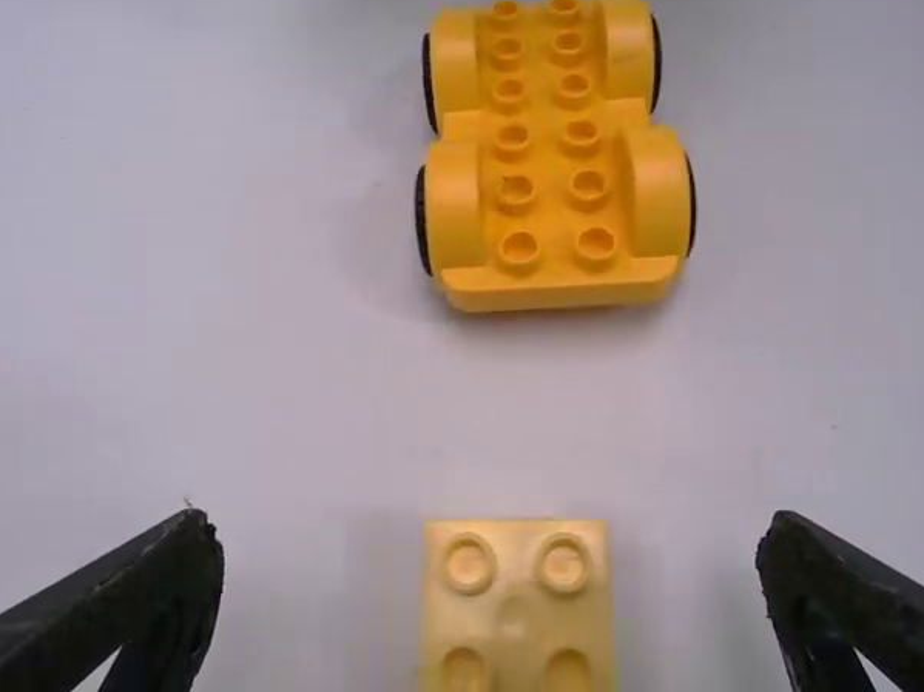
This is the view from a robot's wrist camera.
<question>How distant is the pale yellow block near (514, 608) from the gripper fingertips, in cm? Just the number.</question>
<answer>1.2</answer>
